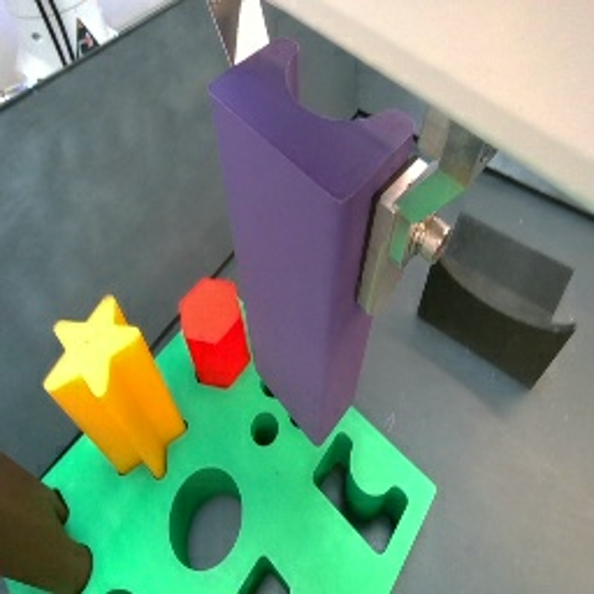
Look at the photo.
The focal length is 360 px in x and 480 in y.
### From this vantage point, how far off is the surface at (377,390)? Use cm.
About 35.6cm from the camera.

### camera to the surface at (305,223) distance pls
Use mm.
Close to 120mm.

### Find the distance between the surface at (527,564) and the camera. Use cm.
Depth: 28.0cm.

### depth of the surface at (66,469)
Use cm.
Somewhere near 27.8cm.

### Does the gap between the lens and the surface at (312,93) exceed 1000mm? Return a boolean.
False

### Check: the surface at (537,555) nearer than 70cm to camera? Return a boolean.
True

